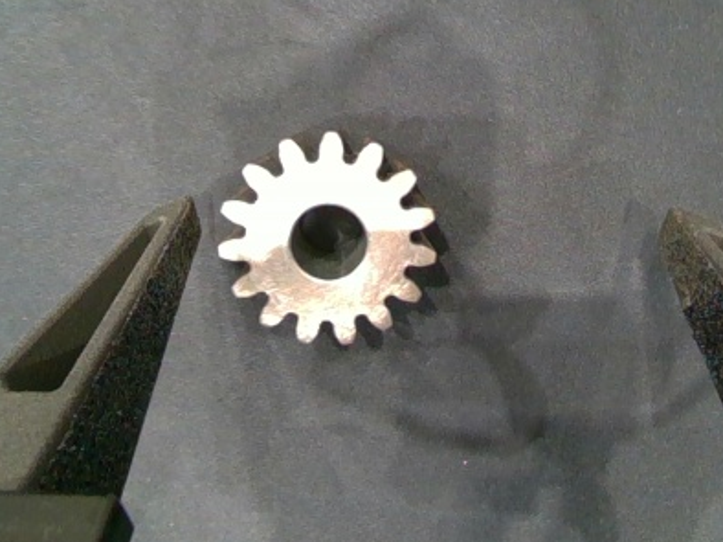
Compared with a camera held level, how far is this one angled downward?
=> Around 75°.
